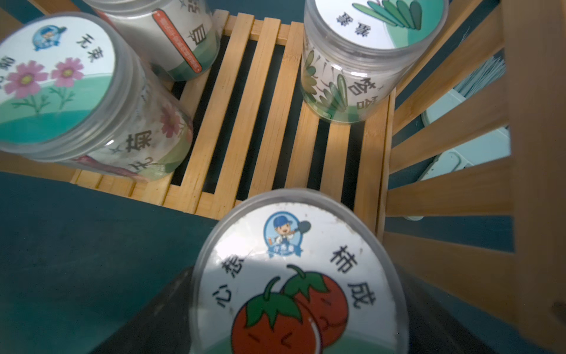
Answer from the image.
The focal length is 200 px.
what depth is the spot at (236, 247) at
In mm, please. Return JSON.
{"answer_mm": 87}
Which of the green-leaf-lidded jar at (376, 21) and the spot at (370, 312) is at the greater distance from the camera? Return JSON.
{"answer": "green-leaf-lidded jar at (376, 21)"}
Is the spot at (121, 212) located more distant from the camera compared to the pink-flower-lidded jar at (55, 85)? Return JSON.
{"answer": true}
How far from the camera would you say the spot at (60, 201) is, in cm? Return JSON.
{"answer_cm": 20.1}
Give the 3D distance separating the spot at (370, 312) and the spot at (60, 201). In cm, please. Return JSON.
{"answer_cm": 28.9}
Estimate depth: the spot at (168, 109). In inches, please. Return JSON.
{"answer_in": 6.0}
